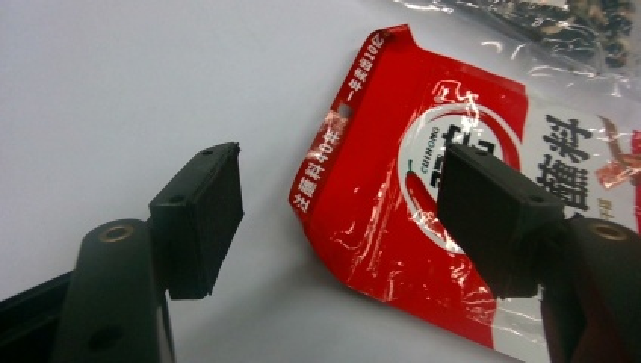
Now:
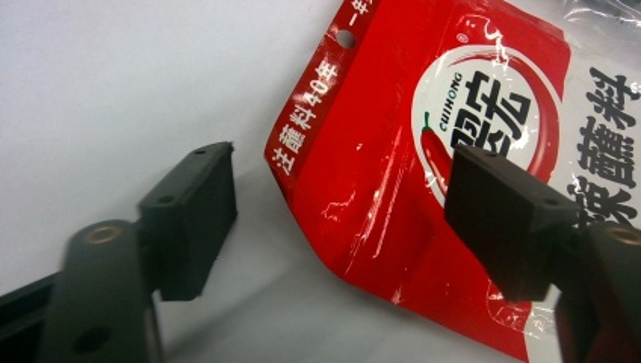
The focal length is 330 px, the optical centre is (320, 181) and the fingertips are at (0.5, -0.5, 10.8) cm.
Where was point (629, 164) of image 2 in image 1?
[583, 191]
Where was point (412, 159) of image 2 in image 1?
[398, 197]
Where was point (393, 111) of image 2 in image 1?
[383, 161]
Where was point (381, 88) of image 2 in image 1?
[373, 144]
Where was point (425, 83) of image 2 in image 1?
[409, 138]
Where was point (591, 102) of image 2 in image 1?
[547, 142]
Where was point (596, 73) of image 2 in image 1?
[551, 119]
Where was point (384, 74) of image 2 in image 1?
[376, 134]
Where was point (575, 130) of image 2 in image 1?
[534, 166]
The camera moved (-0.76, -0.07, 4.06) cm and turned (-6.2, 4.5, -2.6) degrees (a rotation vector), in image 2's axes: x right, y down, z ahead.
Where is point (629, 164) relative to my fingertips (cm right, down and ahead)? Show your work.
In image 1: (583, 191)
Lens distortion: small
Corrected for the turn = (583, 191) rotated by (6.2, -4.5, 2.6) degrees = (543, 166)
Disparity in x = 543 − 629 = -86 px
Pixels from centre = 543 − 320 = 223 px
Depth = (focal length × move right − pixels from centre × move ahead) ÷ disparity = (330 × (-0.76) − 223 × 4.06) ÷ (-86) = (-250.8 − 905.38) ÷ (-86) = -1156.18 ÷ (-86) = 13.4 cm
Right of the camera ≈ 12.7 cm
Down from the camera ≈ -0.7 cm
From the fingertips = (right, down, depth) − fingertips = (12.7, -0.7, 13.4) − (0.5, -0.5, 10.8) = (12.2, -0.2, 2.6) cm
Between the fingers? no
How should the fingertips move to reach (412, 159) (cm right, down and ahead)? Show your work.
In image 1: (398, 197)
Lens distortion: small
Corrected for the turn = (398, 197) rotated by (6.2, -4.5, 2.6) degrees = (371, 164)
Disparity in x = 371 − 412 = -41 px
Pixels from centre = 371 − 320 = 51 px
Depth = (focal length × move right − pixels from centre × move ahead) ÷ disparity = (330 × (-0.76) − 51 × 4.06) ÷ (-41) = (-250.8 − 207.06) ÷ (-41) = -457.86 ÷ (-41) = 11.2 cm
Right of the camera = (x − centre x) × depth ÷ focal length = (412 − 320) × 11.2 ÷ 330 = 3.1 cm
Down from the camera = (y − centre y) × depth ÷ focal length = (159 − 181) × 11.2 ÷ 330 = -0.7 cm
From the fingertips = (right, down, depth) − fingertips = (3.1, -0.7, 11.2) − (0.5, -0.5, 10.8) = (2.6, -0.2, 0.4) cm
Between the fingers? maybe
